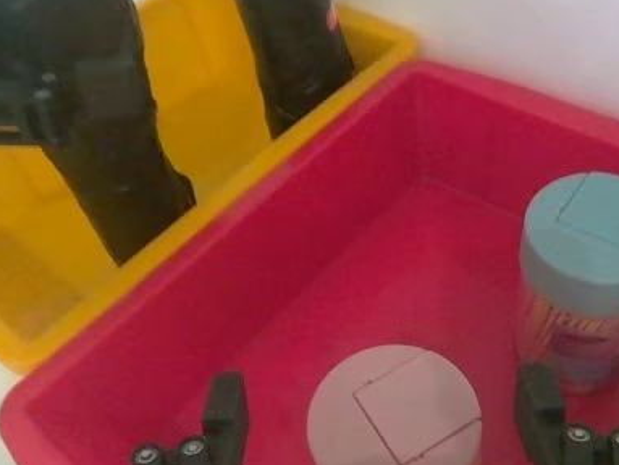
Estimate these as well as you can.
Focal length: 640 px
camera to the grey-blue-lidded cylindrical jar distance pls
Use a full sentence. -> The distance from the camera to the grey-blue-lidded cylindrical jar is 7.8 inches.
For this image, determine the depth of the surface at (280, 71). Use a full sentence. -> The camera is separated from the surface at (280, 71) by 12.0 inches.
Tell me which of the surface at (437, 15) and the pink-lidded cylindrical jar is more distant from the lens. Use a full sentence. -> Between the surface at (437, 15) and the pink-lidded cylindrical jar, the object deeper in the scene is the surface at (437, 15).
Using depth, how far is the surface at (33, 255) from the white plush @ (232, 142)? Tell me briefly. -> This photo doesn't show any white plush.
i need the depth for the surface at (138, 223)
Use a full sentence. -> The surface at (138, 223) appears at a camera distance of 11.4 inches.
